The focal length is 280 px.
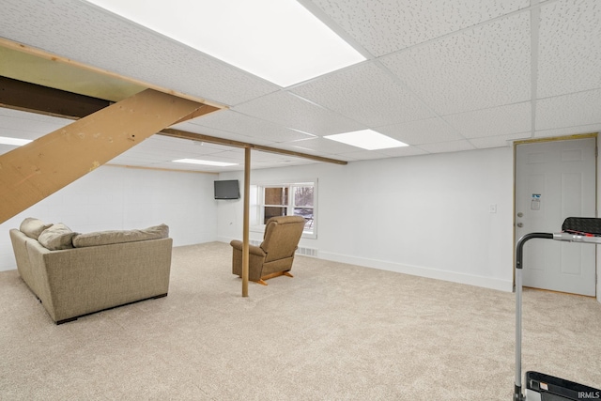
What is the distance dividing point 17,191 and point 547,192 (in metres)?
5.37

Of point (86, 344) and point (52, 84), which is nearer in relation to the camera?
point (52, 84)

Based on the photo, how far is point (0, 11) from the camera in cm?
114

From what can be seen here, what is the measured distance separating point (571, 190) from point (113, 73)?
5.14 m

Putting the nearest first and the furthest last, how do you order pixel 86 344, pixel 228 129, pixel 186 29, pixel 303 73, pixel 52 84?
pixel 186 29 < pixel 303 73 < pixel 52 84 < pixel 86 344 < pixel 228 129

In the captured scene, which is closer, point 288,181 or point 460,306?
point 460,306

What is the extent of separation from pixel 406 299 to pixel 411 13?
3.32m

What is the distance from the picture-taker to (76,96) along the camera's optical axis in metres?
2.25

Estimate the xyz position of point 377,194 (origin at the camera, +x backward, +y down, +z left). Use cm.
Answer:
(-539, -11, -145)

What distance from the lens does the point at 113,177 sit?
647cm

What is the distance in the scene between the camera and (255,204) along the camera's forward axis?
7.64 metres

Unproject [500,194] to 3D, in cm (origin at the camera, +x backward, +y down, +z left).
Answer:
(-410, -8, -289)

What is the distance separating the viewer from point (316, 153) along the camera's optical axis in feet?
16.0

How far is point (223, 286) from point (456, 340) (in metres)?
2.93

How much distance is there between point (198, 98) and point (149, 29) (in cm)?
89

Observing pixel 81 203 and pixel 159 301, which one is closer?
pixel 159 301

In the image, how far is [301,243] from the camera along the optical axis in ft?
21.1

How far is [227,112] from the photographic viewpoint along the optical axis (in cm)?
256

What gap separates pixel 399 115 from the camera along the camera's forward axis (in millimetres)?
2566

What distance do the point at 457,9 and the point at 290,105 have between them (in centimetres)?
138

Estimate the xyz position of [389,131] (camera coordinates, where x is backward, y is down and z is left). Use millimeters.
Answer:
(-3178, -765, -990)

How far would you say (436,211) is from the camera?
15.5 ft

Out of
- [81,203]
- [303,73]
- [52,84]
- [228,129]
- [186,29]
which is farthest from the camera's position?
[81,203]
